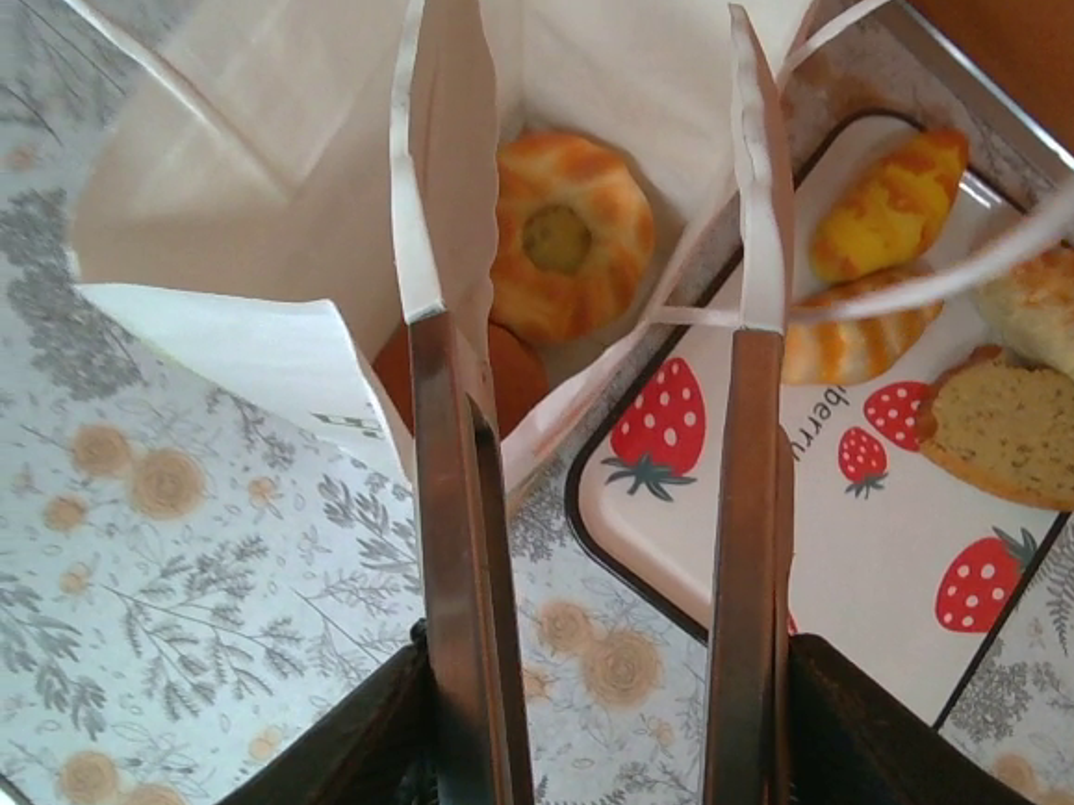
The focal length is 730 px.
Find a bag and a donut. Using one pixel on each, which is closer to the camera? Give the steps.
Bag: at (223, 147), depth ≈ 19.7 cm
Donut: at (566, 230), depth ≈ 37.2 cm
Comparison: 19.7 < 37.2
Closer: bag
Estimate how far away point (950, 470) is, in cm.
44.4
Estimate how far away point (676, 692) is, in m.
0.422
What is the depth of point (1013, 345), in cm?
45.8
